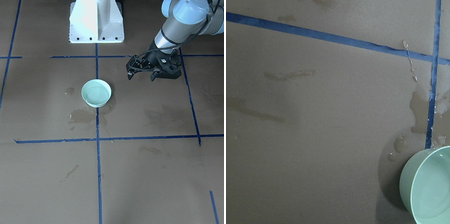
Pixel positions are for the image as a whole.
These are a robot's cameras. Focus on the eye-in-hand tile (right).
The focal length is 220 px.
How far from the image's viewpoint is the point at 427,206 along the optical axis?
30.6 centimetres

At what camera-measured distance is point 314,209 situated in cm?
27.0

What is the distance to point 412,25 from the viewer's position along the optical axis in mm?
311

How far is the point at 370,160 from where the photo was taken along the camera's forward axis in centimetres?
29.1

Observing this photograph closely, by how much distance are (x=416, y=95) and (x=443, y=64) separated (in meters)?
0.068

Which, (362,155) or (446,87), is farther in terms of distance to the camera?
(446,87)

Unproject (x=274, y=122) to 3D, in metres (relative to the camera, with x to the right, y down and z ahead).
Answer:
(-0.075, 0.012, 0.258)

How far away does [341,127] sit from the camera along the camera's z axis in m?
0.280

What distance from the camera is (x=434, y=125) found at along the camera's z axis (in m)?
0.320

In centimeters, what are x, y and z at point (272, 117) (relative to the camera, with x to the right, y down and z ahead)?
(-7.7, 0.6, 25.7)

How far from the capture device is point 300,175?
0.872ft

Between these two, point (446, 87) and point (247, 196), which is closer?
point (247, 196)

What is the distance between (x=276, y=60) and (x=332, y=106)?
0.086m

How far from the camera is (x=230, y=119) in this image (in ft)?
0.804

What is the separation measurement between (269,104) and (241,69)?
4.9 cm

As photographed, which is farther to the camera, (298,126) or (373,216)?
(373,216)

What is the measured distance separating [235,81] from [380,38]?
19.1 centimetres

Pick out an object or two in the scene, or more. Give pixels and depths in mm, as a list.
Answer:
- green bowl (442,187): 313 mm
